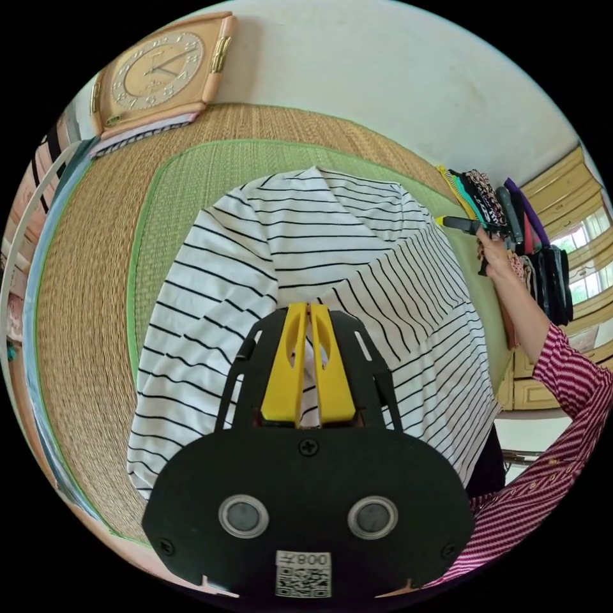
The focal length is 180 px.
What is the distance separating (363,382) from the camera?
72mm

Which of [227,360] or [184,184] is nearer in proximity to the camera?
[227,360]

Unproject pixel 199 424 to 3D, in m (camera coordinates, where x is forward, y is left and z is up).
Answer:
(0.132, 0.104, -0.108)

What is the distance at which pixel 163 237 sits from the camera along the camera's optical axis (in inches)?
6.46

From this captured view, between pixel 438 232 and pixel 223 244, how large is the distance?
457 mm

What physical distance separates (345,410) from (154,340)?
0.184 meters

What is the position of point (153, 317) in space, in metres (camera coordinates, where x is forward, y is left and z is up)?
(0.141, 0.157, -0.006)

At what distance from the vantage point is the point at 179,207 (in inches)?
6.96

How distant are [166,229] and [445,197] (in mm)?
827

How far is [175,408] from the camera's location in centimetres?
13.1

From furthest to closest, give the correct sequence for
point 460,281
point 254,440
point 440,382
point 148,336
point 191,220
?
point 460,281 → point 440,382 → point 191,220 → point 148,336 → point 254,440

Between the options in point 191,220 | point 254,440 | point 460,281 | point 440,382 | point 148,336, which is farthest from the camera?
point 460,281

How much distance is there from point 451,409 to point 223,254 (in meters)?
0.414

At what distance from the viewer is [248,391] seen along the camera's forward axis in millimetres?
68

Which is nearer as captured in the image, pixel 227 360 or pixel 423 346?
pixel 227 360

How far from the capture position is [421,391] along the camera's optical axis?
0.212m

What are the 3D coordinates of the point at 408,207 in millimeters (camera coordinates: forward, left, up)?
(311, -216, 223)

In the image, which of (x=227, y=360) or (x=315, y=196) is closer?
(x=227, y=360)

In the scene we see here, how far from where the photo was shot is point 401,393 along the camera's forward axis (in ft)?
0.671

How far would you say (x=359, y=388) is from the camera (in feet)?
0.228

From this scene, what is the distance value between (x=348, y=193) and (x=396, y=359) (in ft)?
0.912

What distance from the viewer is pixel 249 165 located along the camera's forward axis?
0.223 meters

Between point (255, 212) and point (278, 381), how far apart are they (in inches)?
8.27
